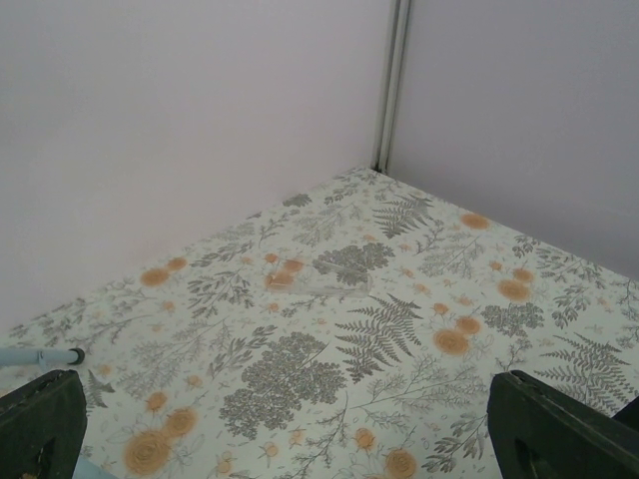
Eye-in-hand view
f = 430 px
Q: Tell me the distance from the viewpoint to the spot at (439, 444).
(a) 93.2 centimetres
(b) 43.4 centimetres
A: (b) 43.4 centimetres
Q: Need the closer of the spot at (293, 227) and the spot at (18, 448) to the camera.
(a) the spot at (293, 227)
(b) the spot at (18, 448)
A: (b) the spot at (18, 448)
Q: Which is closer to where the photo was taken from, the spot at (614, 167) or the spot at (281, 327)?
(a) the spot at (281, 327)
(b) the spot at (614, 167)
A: (a) the spot at (281, 327)
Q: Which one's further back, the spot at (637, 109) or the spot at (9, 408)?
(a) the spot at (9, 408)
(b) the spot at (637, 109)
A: (b) the spot at (637, 109)
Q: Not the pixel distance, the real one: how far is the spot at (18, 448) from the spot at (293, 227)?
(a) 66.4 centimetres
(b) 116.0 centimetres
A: (a) 66.4 centimetres
